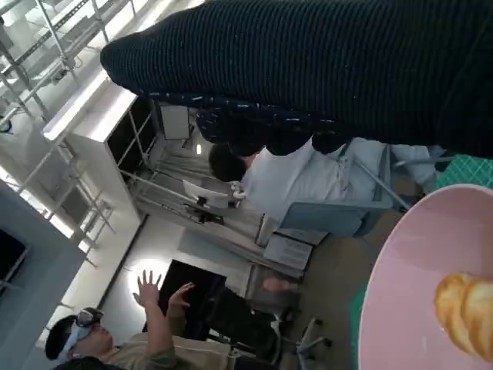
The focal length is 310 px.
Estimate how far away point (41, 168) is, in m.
2.90
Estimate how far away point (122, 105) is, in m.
3.26
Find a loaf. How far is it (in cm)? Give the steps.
Location: (466, 308)
Opposite edges: (463, 272), (463, 351)
Apparent size = 351 - 272 = 79 px
True size ≈ 5.6 cm
Distance = focal length · true size / apparent size = 310 · 5.6 / 79 = 22.0 cm
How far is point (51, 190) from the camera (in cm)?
321.6
